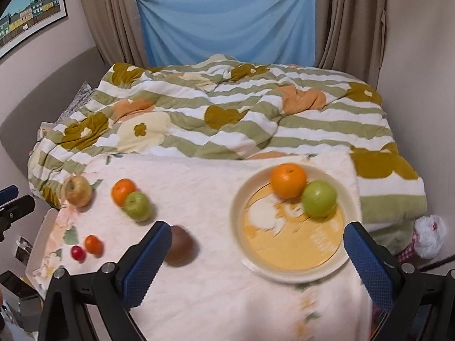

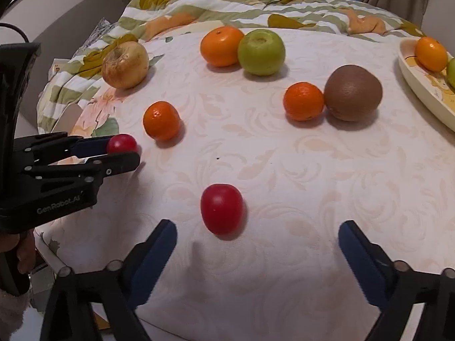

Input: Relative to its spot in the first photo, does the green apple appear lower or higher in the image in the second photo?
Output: higher
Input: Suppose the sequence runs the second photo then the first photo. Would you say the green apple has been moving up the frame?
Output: no
